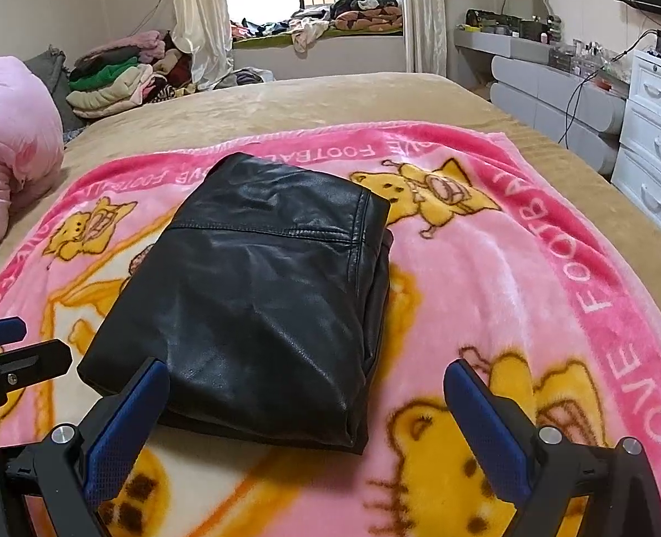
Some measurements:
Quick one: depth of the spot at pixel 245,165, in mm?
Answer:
About 353 mm.
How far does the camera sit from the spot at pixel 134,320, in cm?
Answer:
About 21 cm.
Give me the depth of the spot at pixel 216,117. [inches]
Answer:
About 40 in.
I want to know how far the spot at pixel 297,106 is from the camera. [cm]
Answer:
About 99 cm.
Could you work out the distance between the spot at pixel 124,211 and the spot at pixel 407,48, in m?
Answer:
About 2.51 m.
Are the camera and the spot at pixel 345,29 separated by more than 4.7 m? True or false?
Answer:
False.
